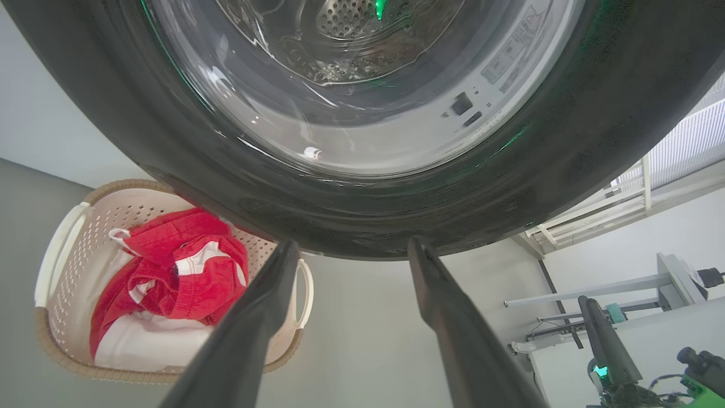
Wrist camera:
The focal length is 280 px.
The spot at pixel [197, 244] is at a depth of 370 millimeters.
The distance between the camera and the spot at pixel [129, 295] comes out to 359 millimeters.
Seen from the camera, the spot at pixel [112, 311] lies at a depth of 341 millimeters.
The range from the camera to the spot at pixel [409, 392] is 705 millimeters.
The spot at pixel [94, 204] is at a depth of 317 millimeters.
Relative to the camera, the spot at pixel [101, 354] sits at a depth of 294 millimeters.
